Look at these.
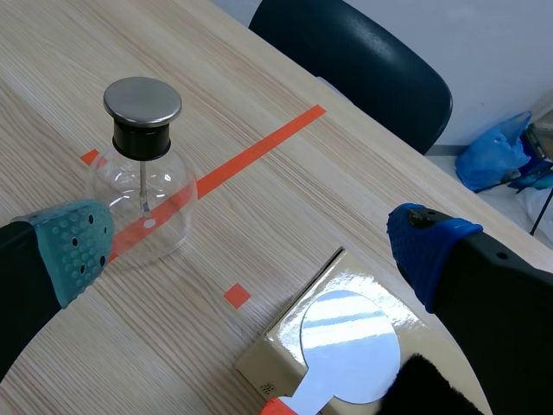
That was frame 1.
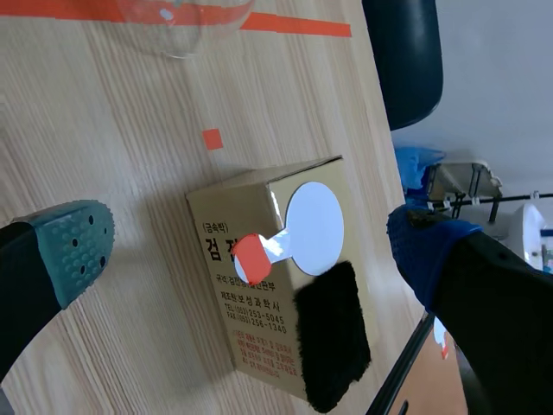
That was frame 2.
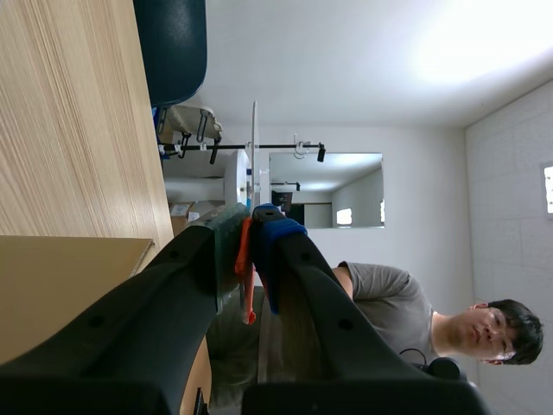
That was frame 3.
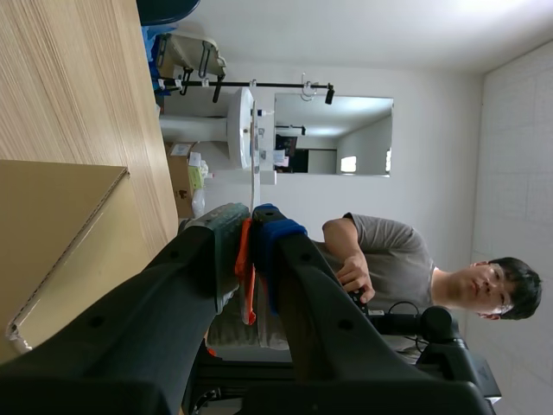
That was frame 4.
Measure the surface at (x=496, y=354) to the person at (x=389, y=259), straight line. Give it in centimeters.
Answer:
Approximately 194.5 cm.
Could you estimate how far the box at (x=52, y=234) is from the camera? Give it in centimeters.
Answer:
Approximately 13.4 cm.
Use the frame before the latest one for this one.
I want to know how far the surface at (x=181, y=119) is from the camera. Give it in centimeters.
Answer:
Approximately 214.8 cm.
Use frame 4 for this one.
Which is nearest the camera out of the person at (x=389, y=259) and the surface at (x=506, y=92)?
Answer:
The person at (x=389, y=259).
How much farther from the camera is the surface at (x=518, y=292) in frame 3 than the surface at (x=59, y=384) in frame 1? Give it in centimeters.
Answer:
186.5 cm.
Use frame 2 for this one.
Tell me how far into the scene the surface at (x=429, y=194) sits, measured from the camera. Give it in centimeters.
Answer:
Approximately 196.6 cm.
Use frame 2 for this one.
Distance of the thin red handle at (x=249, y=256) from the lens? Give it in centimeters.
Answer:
Approximately 20.6 cm.
